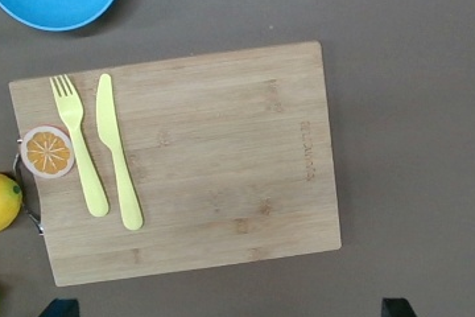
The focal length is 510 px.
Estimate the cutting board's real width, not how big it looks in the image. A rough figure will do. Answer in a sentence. The real width of the cutting board is roughly 24 centimetres.
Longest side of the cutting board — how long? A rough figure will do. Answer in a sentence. A ruler laid along the cutting board would read about 34 centimetres.
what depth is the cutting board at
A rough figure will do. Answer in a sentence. The cutting board sits 56 centimetres from the camera.
